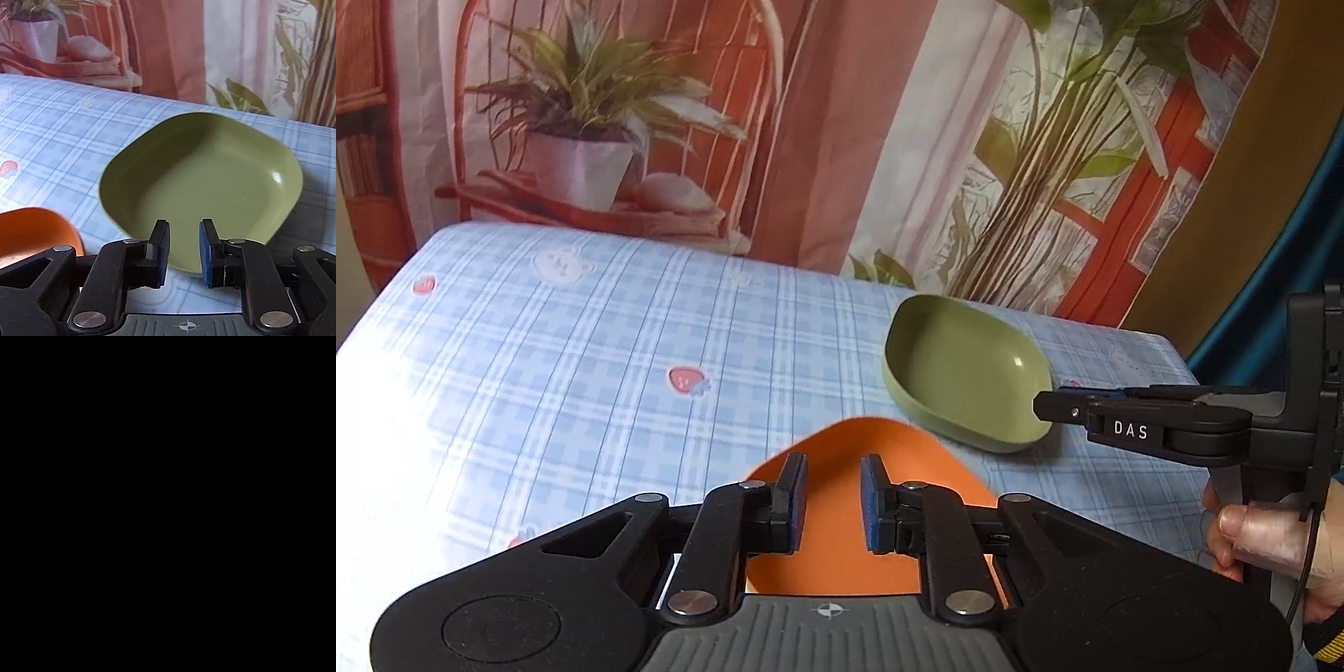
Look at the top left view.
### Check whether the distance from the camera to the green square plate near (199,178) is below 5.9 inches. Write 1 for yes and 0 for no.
0

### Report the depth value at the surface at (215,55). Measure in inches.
16.4

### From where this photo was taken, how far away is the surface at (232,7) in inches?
13.9

